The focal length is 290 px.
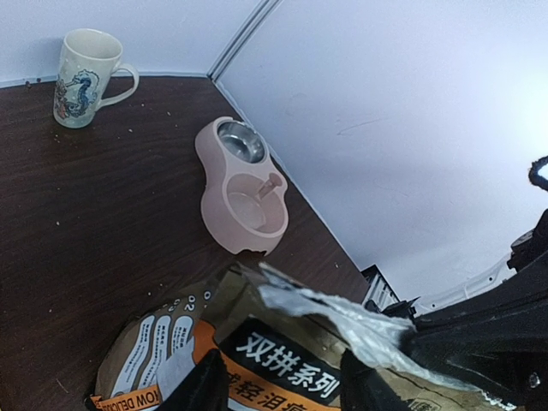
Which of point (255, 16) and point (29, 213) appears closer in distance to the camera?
point (29, 213)

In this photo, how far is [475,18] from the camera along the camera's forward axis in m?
0.41

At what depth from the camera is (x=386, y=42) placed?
0.53 metres

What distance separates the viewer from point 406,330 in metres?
0.09

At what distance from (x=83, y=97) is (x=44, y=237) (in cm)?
20.6

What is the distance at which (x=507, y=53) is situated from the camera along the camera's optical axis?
0.40 meters

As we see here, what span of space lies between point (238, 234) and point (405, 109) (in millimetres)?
447

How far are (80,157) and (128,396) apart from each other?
0.35 meters

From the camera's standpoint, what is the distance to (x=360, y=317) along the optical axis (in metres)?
0.08

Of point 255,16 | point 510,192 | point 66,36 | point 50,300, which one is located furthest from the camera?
point 255,16

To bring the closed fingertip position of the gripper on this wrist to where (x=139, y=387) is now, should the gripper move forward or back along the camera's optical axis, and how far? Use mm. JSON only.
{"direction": "forward", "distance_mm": 81}

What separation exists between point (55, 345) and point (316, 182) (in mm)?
649

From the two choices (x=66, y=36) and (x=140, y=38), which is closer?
(x=66, y=36)

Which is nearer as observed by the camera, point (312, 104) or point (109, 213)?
point (109, 213)

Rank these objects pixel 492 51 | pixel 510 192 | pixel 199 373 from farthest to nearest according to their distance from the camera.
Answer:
pixel 510 192, pixel 492 51, pixel 199 373

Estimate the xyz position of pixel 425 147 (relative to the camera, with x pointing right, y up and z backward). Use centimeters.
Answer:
(32.0, 14.7, -57.0)

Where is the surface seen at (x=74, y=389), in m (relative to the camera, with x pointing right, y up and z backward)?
(-0.216, -0.182, -0.207)

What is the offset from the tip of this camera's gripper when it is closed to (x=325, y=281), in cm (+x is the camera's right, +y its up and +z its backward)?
(9.1, -8.6, -48.5)

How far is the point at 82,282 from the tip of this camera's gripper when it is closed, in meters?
0.30

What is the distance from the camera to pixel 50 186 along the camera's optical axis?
0.30 meters

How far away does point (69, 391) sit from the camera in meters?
0.20

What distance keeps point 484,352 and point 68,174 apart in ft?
1.52

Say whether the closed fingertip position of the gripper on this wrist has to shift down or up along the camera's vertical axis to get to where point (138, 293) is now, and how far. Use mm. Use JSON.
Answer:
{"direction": "down", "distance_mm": 46}

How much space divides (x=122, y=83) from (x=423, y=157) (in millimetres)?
670

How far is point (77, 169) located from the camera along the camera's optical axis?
0.34 m

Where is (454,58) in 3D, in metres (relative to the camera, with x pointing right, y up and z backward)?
(0.365, 0.328, -0.471)

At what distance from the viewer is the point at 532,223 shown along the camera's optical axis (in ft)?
1.58
